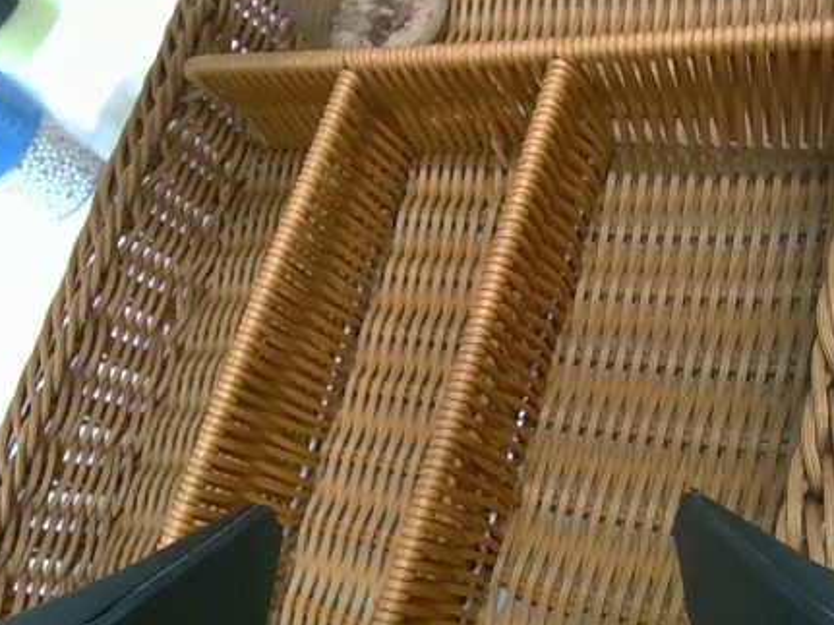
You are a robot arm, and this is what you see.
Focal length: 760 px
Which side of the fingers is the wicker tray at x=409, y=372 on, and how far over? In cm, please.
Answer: Around 2.8 cm left.
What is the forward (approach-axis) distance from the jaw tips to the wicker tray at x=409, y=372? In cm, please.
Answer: 11.4 cm or so.
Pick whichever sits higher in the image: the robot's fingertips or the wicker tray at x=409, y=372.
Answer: In the image, the wicker tray at x=409, y=372 appears higher than the robot's fingertips.
